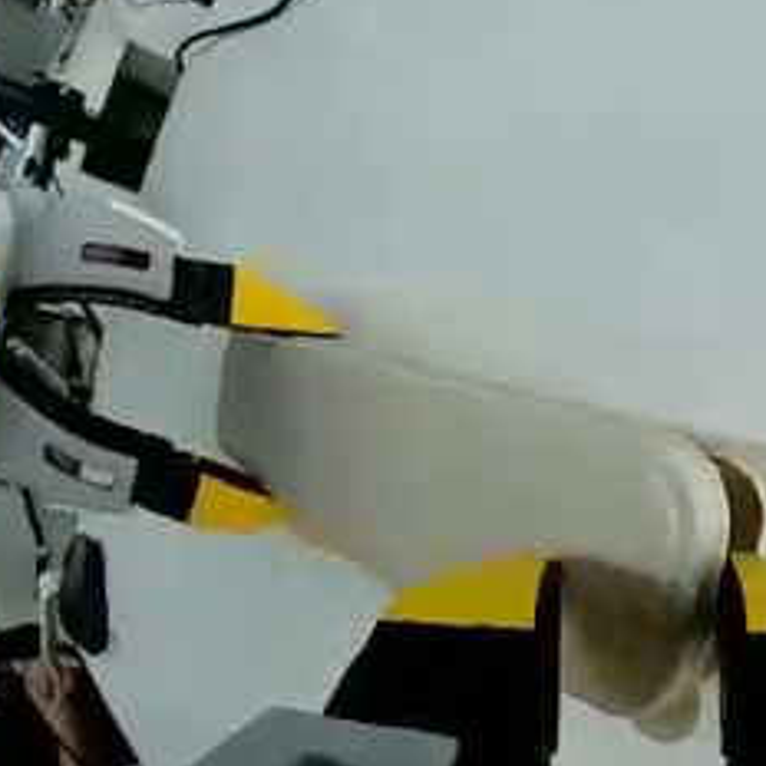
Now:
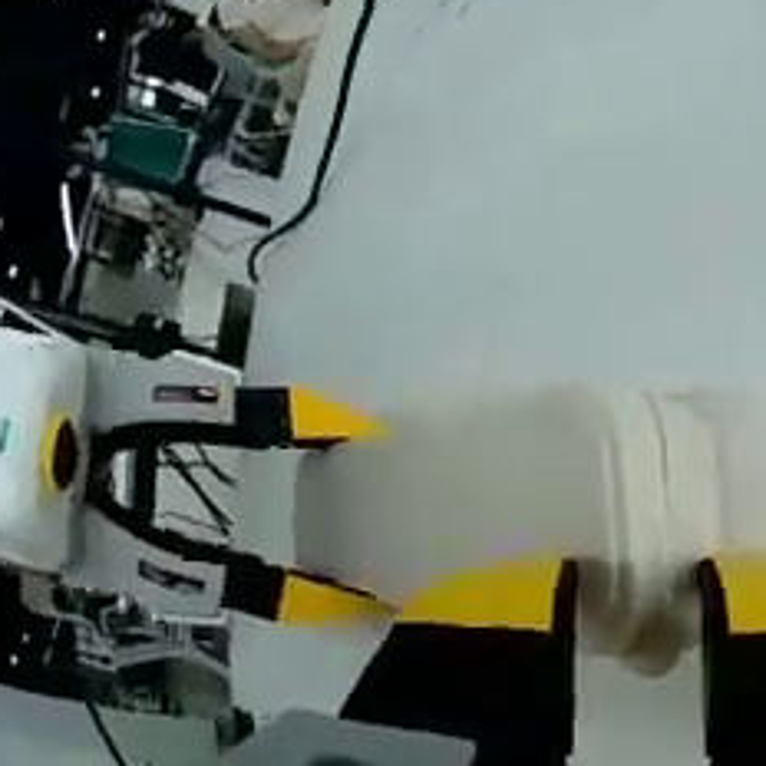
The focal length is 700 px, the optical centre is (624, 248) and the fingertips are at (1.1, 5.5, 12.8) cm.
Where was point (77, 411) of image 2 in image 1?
out of view
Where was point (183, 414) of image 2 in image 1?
[111, 279]
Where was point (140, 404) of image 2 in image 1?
[65, 263]
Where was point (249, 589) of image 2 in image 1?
[160, 484]
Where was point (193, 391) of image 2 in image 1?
[125, 253]
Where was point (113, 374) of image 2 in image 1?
[40, 231]
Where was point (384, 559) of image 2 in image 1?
[325, 479]
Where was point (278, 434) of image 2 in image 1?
[215, 315]
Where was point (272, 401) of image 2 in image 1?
[214, 279]
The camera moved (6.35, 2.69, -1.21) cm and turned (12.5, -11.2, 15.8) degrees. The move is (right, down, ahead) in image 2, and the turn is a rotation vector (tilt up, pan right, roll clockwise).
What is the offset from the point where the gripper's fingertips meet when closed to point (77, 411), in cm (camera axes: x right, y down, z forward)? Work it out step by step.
Same point in image 1: out of view, so can't triangulate
Estimated depth ≈ 17.4 cm
Right of the camera ≈ -18.1 cm
Down from the camera ≈ 5.4 cm
From the fingertips = (right, down, depth) − fingertips = (-18.1, 5.4, 17.4) − (1.1, 5.5, 12.8) = (-19.2, -0.1, 4.6) cm
Would the fingertips close on that exact spot? no
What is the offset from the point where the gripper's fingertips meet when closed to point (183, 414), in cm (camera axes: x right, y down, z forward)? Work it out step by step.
Same point in image 1: (111, 279)
Lens distortion: too large to triangulate
Estimated depth ≈ 22.1 cm
Right of the camera ≈ -16.7 cm
Down from the camera ≈ 6.3 cm
From the fingertips = (right, down, depth) − fingertips = (-16.7, 6.3, 22.1) − (1.1, 5.5, 12.8) = (-17.8, 0.8, 9.3) cm
Would the fingertips close on that exact spot? no
